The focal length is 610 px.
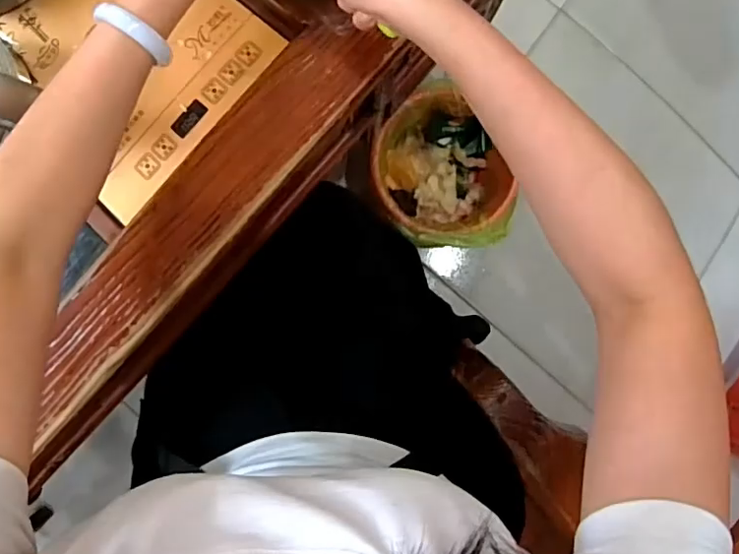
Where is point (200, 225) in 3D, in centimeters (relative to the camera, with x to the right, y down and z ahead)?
(-11.8, -3.5, 41.2)

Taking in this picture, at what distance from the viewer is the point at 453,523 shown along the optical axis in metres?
0.265

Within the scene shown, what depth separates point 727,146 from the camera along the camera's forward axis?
1087 millimetres

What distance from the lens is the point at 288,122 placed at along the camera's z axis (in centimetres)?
41.4

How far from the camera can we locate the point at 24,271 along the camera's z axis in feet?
0.928

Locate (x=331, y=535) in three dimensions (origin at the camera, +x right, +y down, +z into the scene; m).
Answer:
(-0.014, 0.121, 0.264)

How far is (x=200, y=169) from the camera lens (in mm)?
415

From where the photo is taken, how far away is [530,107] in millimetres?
300

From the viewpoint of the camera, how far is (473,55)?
0.297m

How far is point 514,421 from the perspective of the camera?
45.8 cm

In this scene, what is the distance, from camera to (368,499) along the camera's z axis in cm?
28.2
